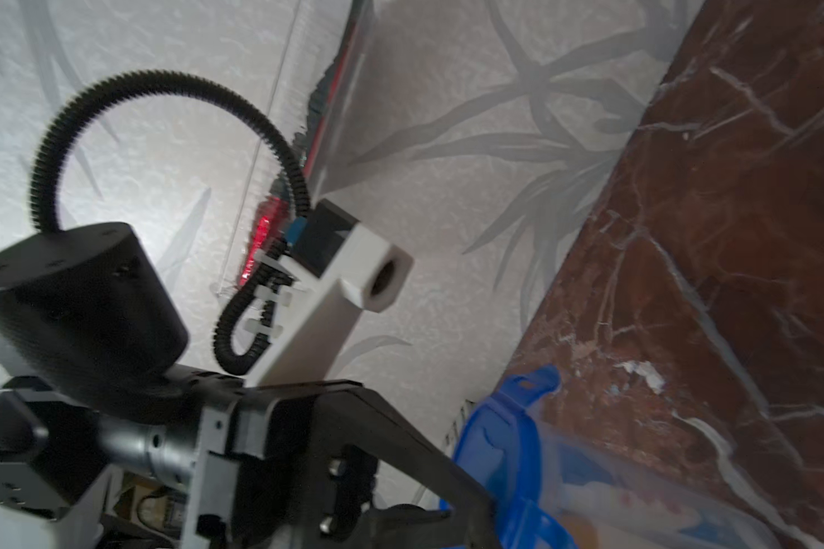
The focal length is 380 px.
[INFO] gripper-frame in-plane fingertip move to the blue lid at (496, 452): Right 3.3 cm and down 4.0 cm.
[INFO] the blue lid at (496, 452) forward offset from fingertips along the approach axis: 6.1 cm.
